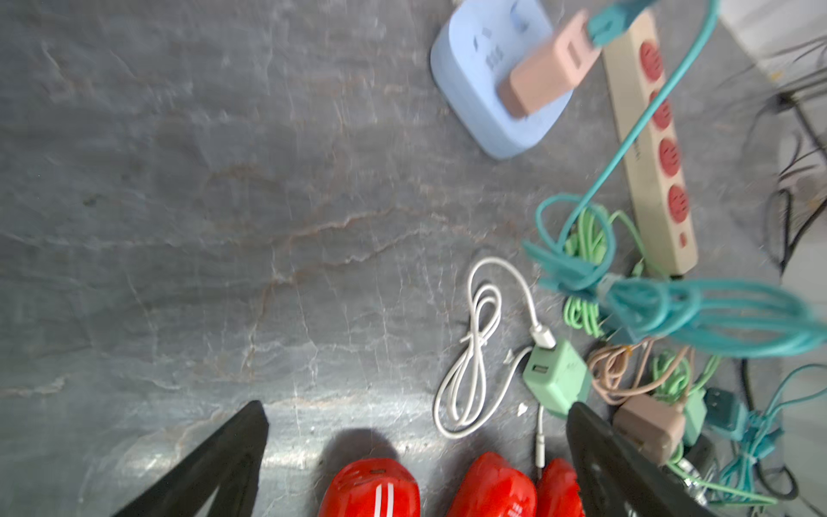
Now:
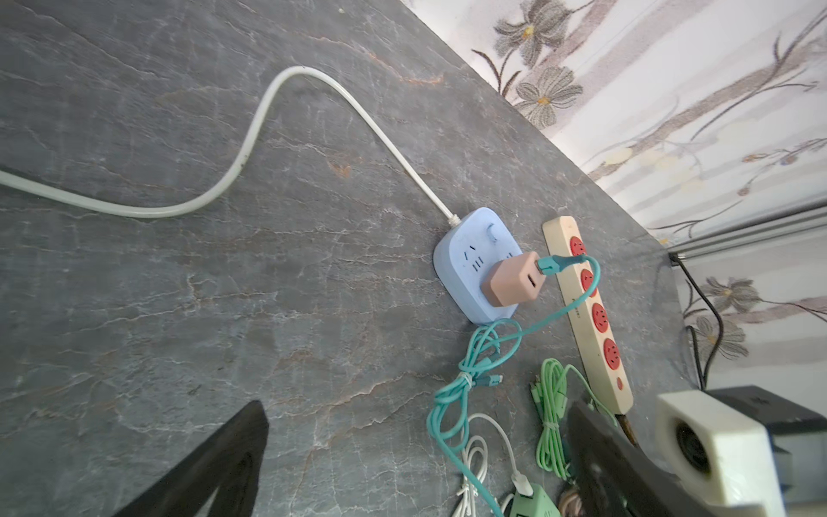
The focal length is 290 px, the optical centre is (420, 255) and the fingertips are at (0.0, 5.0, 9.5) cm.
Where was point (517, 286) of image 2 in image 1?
[550, 66]
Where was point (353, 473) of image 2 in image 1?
[329, 311]
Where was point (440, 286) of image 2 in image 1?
[441, 101]
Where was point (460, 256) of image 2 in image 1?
[467, 42]
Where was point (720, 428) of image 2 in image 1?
out of view
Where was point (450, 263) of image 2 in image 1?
[451, 54]
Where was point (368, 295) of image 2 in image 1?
[333, 102]
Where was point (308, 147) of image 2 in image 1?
out of view
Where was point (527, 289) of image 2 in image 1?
[566, 69]
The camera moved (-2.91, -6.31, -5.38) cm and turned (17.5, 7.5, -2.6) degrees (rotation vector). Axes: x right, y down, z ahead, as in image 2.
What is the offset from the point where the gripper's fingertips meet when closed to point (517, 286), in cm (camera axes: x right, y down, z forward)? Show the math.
In image 1: (550, 66)
Lens distortion: small, but non-square pixels can throw off triangulation
Depth by eye: about 23.8 cm
Right of the camera = (x - centre x) * depth / focal length = (517 - 420) * 23.8 / 290 = 8.0 cm
Down from the camera = (y - centre y) * depth / focal length = (286 - 255) * 23.8 / 290 = 2.5 cm
Offset = (right, down, depth) - fingertips = (8.0, 2.5, 23.8) - (0.0, 5.0, 9.5) = (8.0, -2.5, 14.3) cm
Would the fingertips close on that exact spot? no
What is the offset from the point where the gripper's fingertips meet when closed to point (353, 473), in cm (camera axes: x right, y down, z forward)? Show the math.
In image 1: (329, 311)
Lens distortion: small
Without the rotation = (329, 311) rotated by (-17.5, -7.5, 2.6) degrees = (266, 412)
Disparity in x = 266 - 353 = -87 px
Pixels from centre = 266 - 420 = -154 px
Depth = (focal length * move right - pixels from centre * move ahead) / disparity = (290 * (-2.91) - (-154) * (-5.38)) / (-87) = (-843.9 - 828.52) / (-87) = -1672.42 / (-87) = 19.2 cm
Right of the camera: about -4.4 cm
Down from the camera: about 13.6 cm
Offset = (right, down, depth) - fingertips = (-4.4, 13.6, 19.2) - (0.0, 5.0, 9.5) = (-4.4, 8.6, 9.7) cm
Would the fingertips close on that exact spot? no
